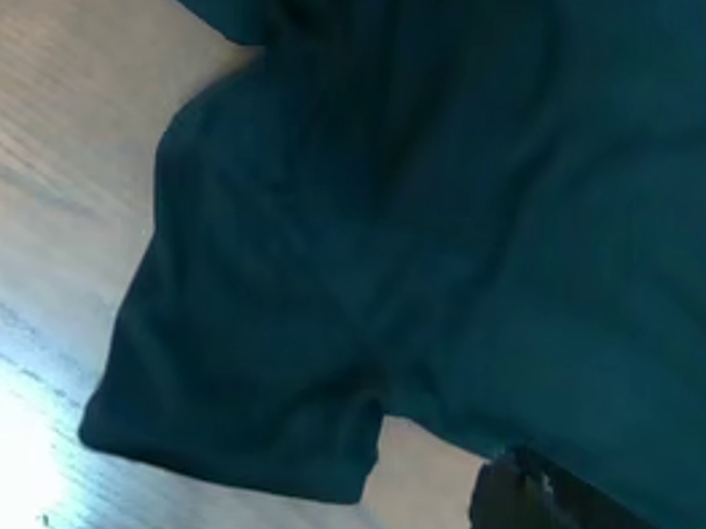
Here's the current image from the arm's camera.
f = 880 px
camera to the spot at pixel x=449, y=331 distance pls
(Unit: centimeters)
47.8 cm
Find the distance between the spot at pixel x=148, y=280 and the spot at pixel x=361, y=275. (Unit: centimeters)
11.0 cm
From where this photo was taken, how far away is the spot at pixel x=259, y=119? (Unit: centimeters)
45.1 cm
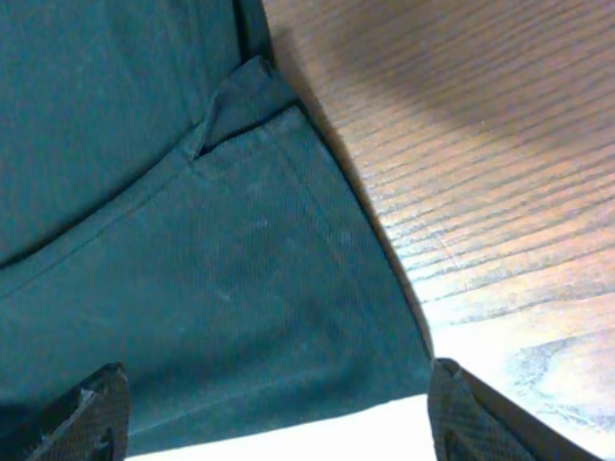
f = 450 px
camera to the spot at pixel x=337, y=182 distance pls
(Unit: centimeters)
19.0 cm
Find the distance between the spot at pixel x=85, y=123 and the spot at pixel x=50, y=86. (Unit: centimeters)
2.5 cm
From where this photo was taken, how far away is the spot at pixel x=515, y=121? (Unit: centimeters)
17.5 cm
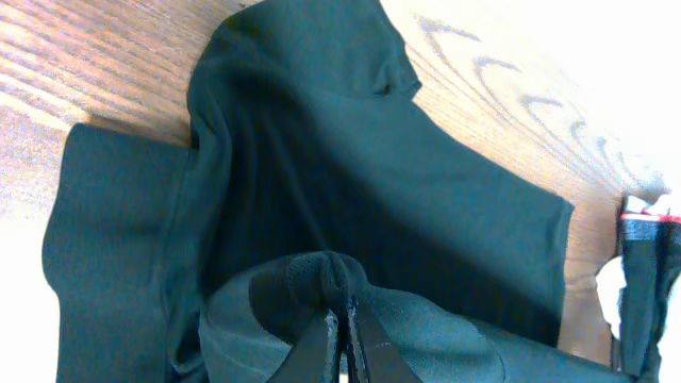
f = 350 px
camera to the spot at pixel x=524, y=93 distance pls
(Unit: centimeters)
50.2 cm
Find the distance between the spot at pixel x=486, y=164 and the spot at pixel x=524, y=93. (Unit: centimeters)
14.5 cm
From where this photo was taken, how far away is the spot at pixel x=115, y=61? (Unit: centimeters)
24.4 cm
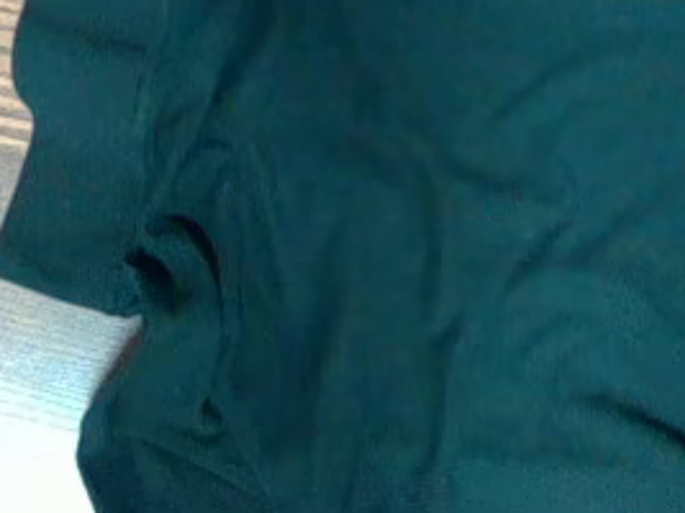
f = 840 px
camera to the spot at pixel x=142, y=152 distance pls
(Unit: centimeters)
41.0 cm
Find the distance between the spot at pixel x=304, y=360 and the spot at pixel x=532, y=16. (Unit: centimeters)
22.0 cm
From where this photo was taken, how far away is the spot at pixel x=481, y=468? (Unit: centimeters)
44.1 cm
